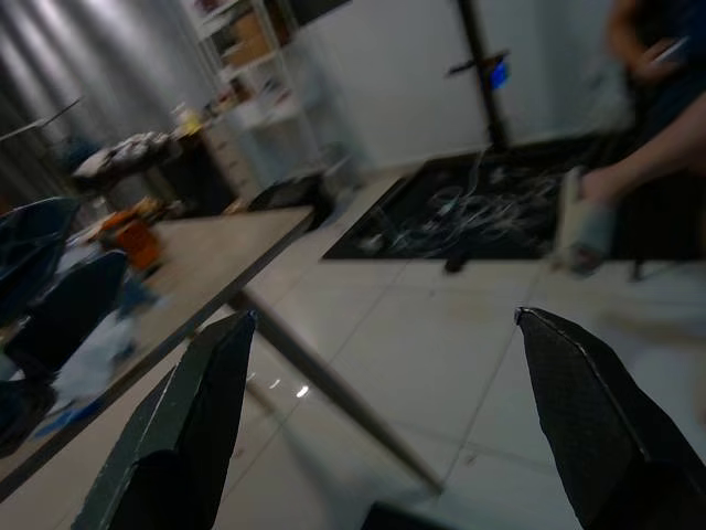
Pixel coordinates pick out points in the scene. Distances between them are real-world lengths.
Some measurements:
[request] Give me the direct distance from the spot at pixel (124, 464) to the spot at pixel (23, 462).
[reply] Roughly 455 mm.
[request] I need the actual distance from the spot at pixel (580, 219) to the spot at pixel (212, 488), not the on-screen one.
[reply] Estimated: 928 mm.
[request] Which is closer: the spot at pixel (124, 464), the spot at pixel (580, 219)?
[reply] The spot at pixel (124, 464), by the look of it.
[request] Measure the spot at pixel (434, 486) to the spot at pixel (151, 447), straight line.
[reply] Straight line: 993 mm.
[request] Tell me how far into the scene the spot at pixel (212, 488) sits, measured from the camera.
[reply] Roughly 77 mm from the viewpoint.
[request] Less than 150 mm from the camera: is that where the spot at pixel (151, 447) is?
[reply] Yes.
